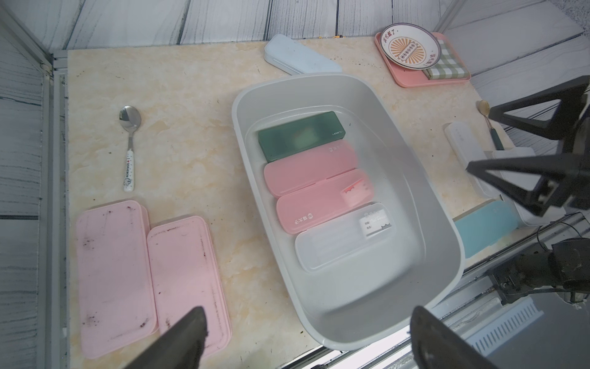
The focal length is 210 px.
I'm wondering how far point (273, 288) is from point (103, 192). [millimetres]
339 mm.
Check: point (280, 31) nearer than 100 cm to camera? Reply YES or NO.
YES.
